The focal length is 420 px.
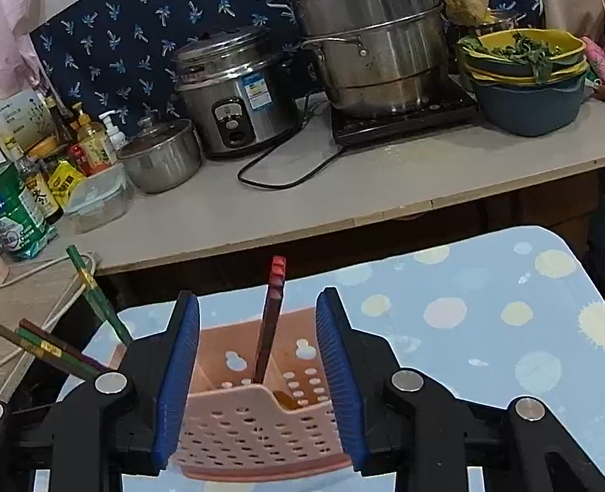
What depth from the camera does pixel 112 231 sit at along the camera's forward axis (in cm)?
78.5

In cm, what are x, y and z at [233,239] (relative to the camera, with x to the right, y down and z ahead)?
(-10.6, -1.0, 63.7)

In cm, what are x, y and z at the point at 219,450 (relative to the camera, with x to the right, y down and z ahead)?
(-6.4, 17.1, 31.2)

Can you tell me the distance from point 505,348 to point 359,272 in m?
0.227

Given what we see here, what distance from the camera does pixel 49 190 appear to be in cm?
91.1

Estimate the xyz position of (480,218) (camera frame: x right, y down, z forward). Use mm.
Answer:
(332, -44, 725)

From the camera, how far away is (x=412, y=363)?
40.1 cm

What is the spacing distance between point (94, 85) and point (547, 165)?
3.963 feet

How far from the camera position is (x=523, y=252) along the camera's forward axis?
46.9 cm

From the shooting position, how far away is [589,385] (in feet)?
0.987

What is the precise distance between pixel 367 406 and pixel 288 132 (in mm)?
870

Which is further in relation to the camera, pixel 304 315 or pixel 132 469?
pixel 304 315

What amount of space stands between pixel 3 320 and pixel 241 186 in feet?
1.649

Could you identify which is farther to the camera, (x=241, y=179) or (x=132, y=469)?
(x=241, y=179)

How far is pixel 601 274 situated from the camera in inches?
31.61

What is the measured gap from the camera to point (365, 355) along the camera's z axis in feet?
0.304

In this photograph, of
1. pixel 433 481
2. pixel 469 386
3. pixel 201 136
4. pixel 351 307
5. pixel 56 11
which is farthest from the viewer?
pixel 56 11

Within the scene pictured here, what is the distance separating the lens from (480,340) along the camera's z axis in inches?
15.46

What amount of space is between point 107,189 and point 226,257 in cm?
34.5

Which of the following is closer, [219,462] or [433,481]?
[433,481]

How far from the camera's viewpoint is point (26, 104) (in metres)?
0.987

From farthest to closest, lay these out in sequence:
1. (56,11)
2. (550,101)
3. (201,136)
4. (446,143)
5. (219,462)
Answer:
(56,11) → (201,136) → (446,143) → (550,101) → (219,462)

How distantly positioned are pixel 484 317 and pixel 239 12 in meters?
0.925
